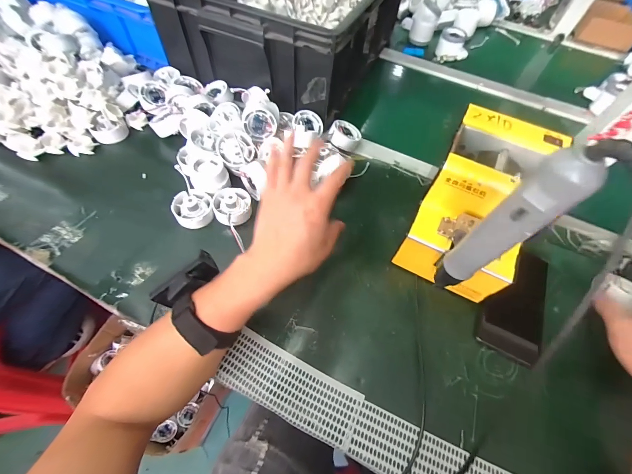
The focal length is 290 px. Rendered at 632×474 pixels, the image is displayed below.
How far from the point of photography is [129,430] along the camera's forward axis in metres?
0.272

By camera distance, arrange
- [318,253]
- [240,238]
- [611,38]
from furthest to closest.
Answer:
[611,38]
[240,238]
[318,253]

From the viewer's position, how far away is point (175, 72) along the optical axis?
0.568 meters

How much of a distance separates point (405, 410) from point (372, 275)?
162 millimetres

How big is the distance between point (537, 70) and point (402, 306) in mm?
923

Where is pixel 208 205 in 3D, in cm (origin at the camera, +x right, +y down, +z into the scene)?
(-16.0, -4.7, 42.9)

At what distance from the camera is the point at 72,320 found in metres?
0.804

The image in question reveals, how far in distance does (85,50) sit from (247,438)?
739 millimetres

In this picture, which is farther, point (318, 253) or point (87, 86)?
point (87, 86)

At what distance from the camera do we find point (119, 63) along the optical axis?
55.6 cm

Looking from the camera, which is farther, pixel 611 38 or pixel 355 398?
pixel 611 38

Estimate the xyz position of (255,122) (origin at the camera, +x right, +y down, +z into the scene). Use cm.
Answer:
(-9.8, -18.4, 46.7)

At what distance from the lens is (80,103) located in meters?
0.487

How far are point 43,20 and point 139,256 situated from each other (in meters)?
0.482

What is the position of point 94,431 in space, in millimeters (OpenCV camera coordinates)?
(-202, 177, 263)

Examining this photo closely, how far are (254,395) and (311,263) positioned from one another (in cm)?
15.9

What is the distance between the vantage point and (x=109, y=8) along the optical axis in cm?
53.9

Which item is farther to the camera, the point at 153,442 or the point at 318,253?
the point at 153,442

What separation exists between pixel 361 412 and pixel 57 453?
0.282 meters

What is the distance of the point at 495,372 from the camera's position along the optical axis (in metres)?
0.343

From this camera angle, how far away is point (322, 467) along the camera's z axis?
505mm

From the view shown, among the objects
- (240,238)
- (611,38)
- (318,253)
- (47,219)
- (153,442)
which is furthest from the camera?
(611,38)

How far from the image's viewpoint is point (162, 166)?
515 mm
